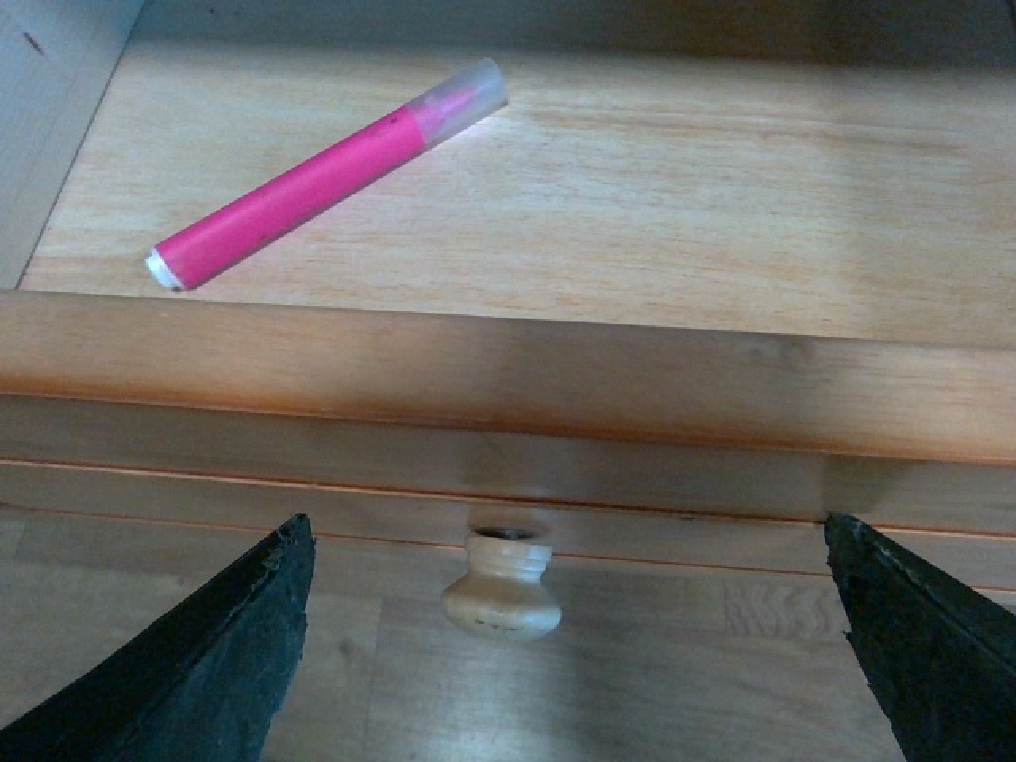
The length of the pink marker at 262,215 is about 0.13 m.
